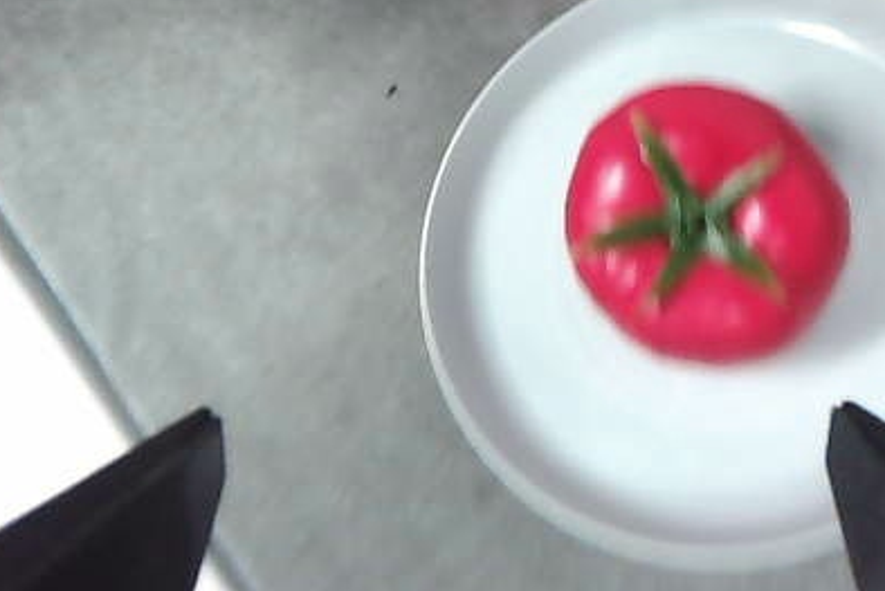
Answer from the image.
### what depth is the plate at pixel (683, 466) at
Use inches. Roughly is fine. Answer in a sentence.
The distance between the lens and the plate at pixel (683, 466) is 12 in.

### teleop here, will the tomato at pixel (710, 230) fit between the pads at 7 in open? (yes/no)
Yes.

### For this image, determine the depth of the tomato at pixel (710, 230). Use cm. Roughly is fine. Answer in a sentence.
The distance between the lens and the tomato at pixel (710, 230) is 26 cm.

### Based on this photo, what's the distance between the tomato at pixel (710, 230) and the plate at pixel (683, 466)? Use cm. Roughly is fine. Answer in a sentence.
Going straight from the tomato at pixel (710, 230) to the plate at pixel (683, 466) covers 8 cm.

